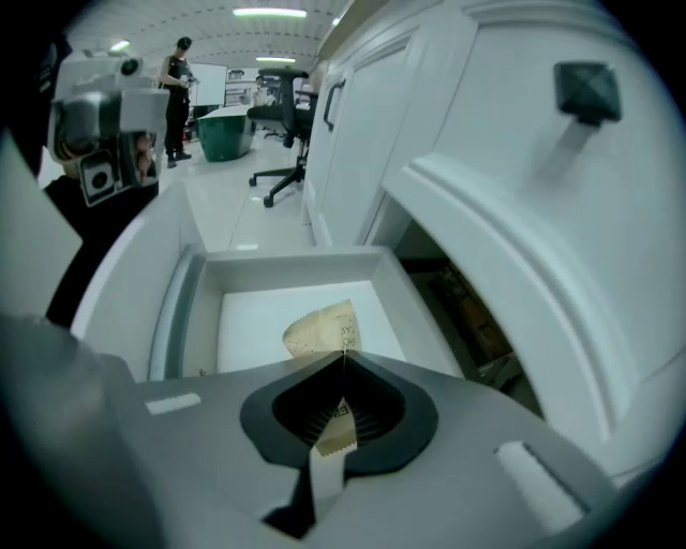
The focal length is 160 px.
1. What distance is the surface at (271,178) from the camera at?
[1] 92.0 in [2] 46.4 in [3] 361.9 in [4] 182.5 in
2
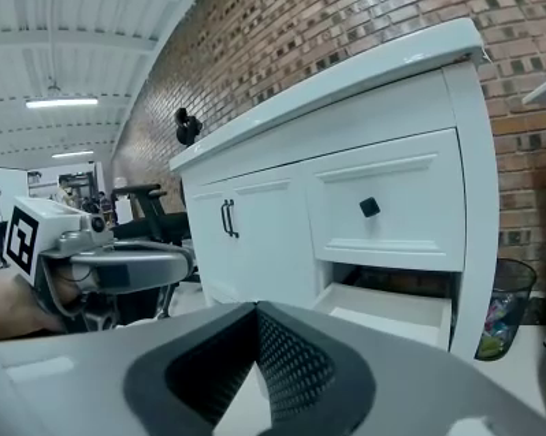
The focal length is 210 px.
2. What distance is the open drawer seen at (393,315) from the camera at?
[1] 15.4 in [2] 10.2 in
1
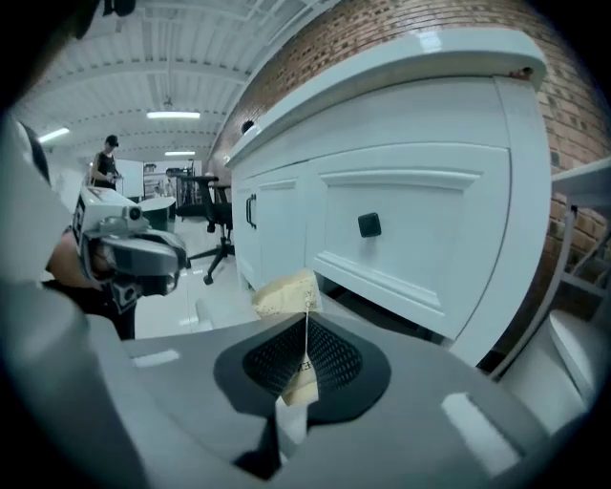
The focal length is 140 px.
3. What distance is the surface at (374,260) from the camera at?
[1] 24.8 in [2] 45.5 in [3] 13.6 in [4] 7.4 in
4
